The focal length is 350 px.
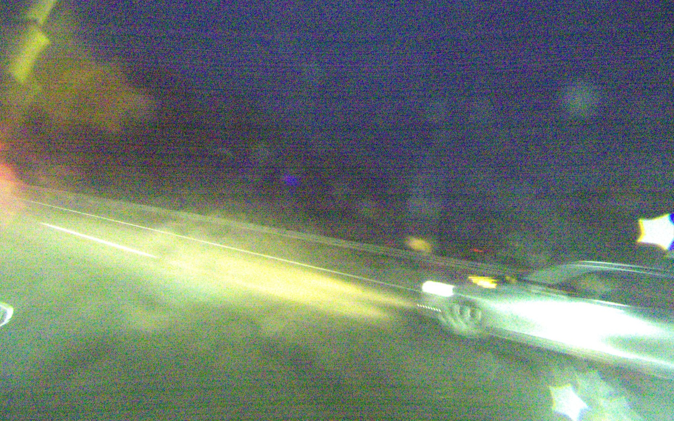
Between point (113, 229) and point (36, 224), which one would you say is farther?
point (113, 229)

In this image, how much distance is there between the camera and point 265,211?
91.6 ft

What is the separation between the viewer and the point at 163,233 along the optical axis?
49.8 feet

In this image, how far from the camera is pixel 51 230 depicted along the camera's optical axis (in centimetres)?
1150

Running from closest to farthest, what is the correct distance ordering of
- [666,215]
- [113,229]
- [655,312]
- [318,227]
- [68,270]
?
[655,312] → [68,270] → [113,229] → [318,227] → [666,215]

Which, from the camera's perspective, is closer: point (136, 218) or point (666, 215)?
point (136, 218)

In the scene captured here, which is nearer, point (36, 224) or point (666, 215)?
point (36, 224)

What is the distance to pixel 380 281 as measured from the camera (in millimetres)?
9958

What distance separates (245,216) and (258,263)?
15.2 metres

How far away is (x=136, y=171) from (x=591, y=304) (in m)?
52.9

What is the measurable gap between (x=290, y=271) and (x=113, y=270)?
14.2ft

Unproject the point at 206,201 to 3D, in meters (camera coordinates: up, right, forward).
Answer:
(1.59, -12.05, 31.70)

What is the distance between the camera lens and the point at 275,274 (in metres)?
8.81

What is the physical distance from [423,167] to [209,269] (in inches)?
381

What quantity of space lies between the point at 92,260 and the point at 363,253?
366 inches

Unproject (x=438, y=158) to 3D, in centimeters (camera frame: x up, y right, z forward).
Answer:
(247, 415, 1440)

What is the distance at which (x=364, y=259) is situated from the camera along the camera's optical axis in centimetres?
1416

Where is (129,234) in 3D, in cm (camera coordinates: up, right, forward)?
(-53, -789, 1306)

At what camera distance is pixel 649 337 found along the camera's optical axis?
4078 mm

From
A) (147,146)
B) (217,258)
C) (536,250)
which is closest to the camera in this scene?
(217,258)

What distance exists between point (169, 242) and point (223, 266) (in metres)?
4.70

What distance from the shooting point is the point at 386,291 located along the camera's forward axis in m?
8.68

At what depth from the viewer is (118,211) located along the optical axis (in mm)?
24222
